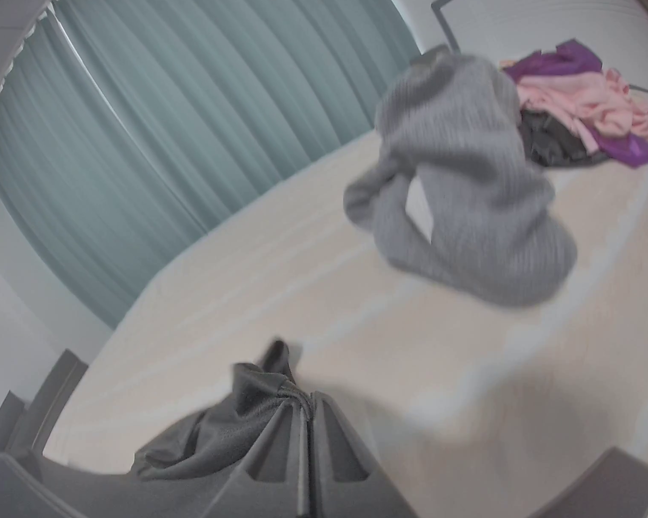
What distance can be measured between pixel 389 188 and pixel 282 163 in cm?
116.9

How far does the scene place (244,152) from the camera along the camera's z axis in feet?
3.809

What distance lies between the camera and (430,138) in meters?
0.119

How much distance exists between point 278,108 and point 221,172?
48.6 centimetres

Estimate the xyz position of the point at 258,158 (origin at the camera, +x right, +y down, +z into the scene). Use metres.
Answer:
(-0.369, -0.587, 1.190)

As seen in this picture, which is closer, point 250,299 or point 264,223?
point 250,299

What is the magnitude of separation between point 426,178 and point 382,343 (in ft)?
0.338

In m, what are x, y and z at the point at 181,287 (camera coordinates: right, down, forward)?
(-0.358, 0.065, 0.485)

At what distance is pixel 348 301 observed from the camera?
0.551 ft

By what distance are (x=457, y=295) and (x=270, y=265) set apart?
0.757 feet

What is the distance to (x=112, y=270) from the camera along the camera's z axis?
135.2 cm

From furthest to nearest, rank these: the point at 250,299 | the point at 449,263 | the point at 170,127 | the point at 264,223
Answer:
1. the point at 170,127
2. the point at 264,223
3. the point at 250,299
4. the point at 449,263

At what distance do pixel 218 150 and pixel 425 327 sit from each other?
1.380 meters

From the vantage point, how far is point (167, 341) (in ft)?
0.928

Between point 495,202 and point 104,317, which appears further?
point 104,317

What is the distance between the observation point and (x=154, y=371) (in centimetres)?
23.1

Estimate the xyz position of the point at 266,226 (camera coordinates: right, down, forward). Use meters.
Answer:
(-0.125, -0.074, 0.474)

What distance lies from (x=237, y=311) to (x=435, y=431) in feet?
0.749

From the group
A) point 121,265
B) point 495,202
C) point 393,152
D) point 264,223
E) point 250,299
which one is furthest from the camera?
point 121,265

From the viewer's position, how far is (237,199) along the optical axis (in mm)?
1274

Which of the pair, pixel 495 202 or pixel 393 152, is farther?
pixel 393 152

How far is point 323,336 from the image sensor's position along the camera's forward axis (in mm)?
152

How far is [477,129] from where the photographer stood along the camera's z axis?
0.096m
